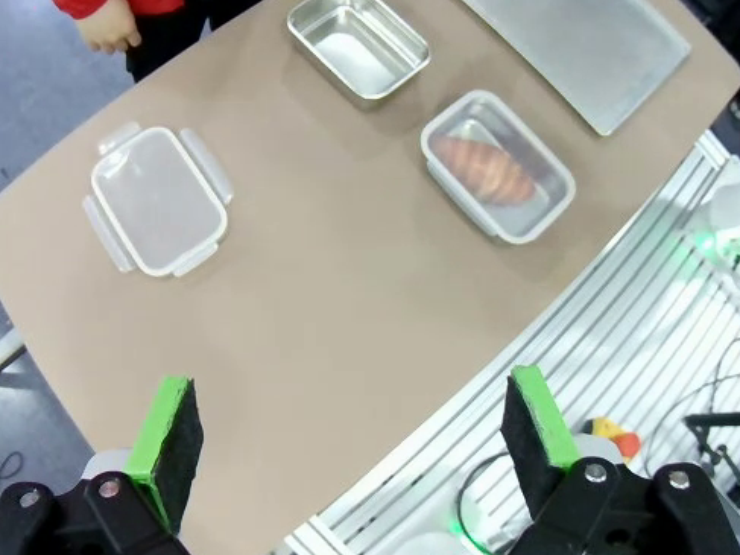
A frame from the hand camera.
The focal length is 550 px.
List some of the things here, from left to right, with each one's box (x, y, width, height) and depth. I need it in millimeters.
1. clear plastic container: [84, 123, 148, 154]; 678 mm
2. clear plastic container: [421, 90, 155, 155]; 715 mm

